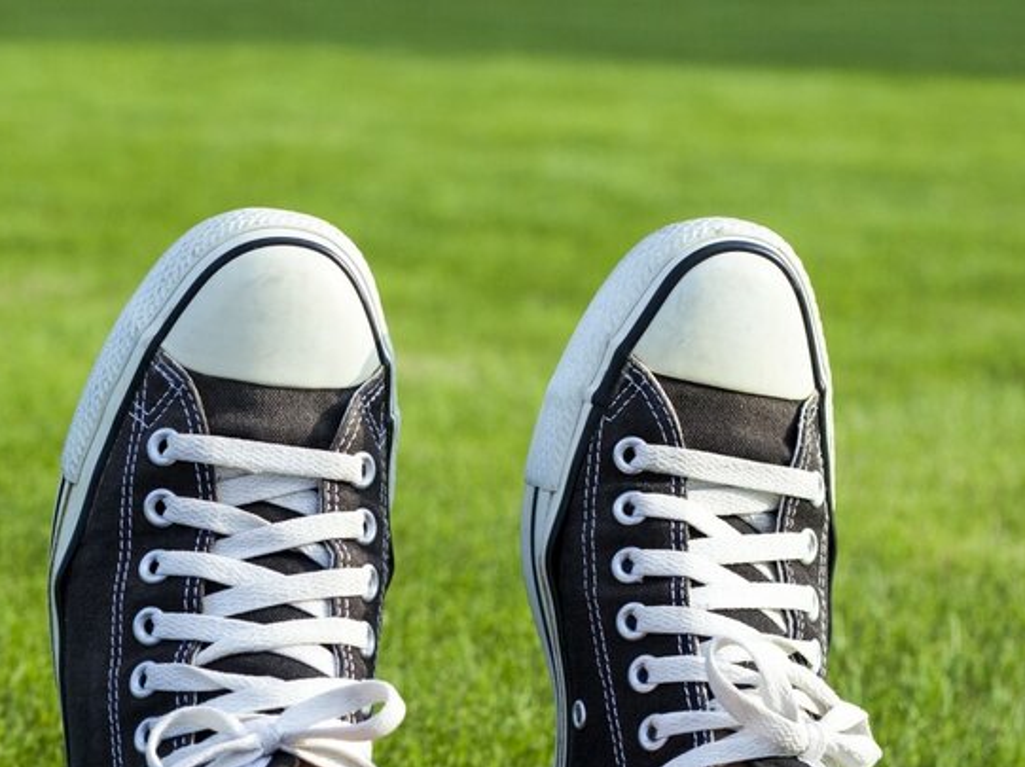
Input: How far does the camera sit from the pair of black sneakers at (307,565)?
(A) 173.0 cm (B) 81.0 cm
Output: (B) 81.0 cm
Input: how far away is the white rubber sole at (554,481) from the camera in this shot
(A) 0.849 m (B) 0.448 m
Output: (A) 0.849 m
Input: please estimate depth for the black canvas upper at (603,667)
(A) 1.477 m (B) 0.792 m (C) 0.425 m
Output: (B) 0.792 m
